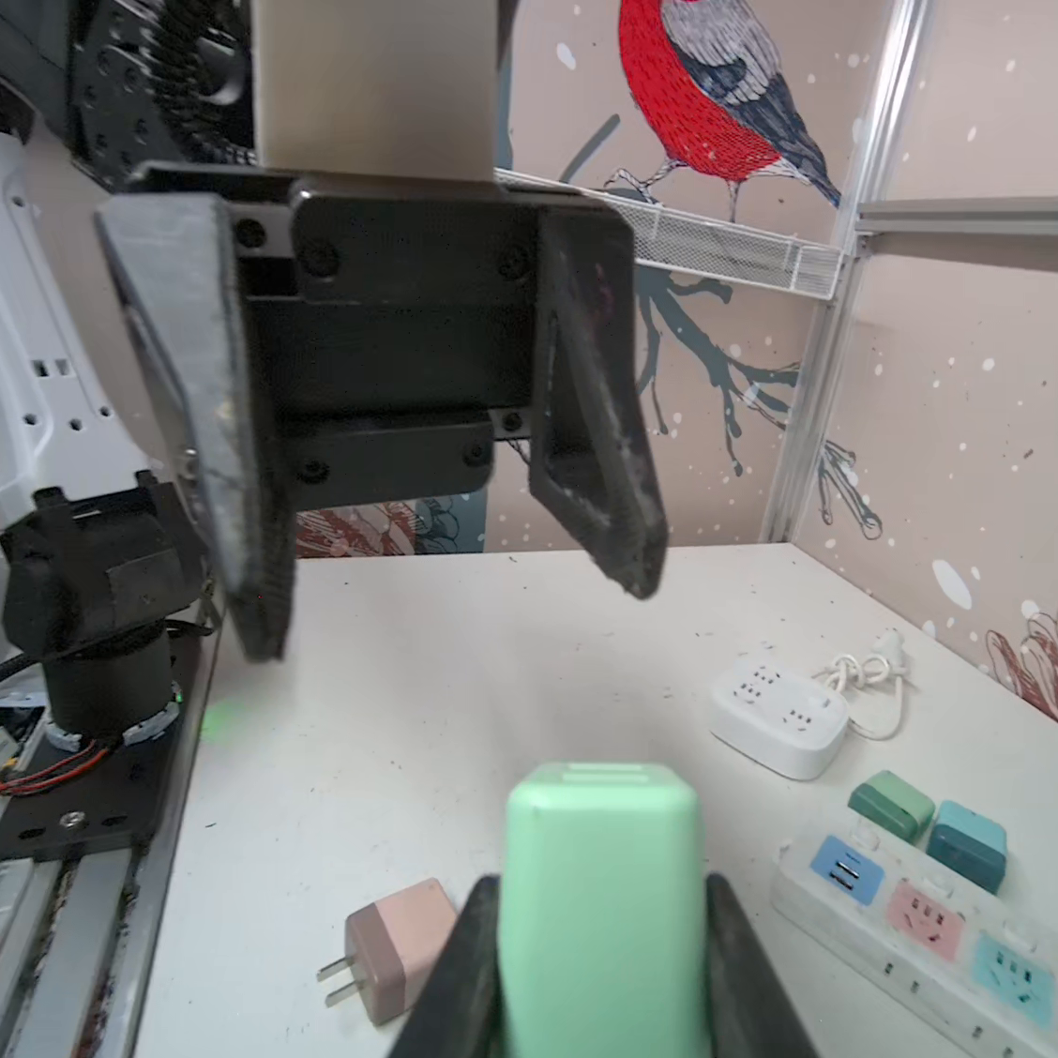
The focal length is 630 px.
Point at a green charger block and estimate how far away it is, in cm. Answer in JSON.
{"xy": [600, 889], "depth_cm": 7.6}
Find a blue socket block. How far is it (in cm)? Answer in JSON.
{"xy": [838, 862], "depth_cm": 36.2}
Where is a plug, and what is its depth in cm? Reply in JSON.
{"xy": [394, 936], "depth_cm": 28.9}
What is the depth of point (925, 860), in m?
0.37
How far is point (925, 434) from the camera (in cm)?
77.0
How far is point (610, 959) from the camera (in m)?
0.07
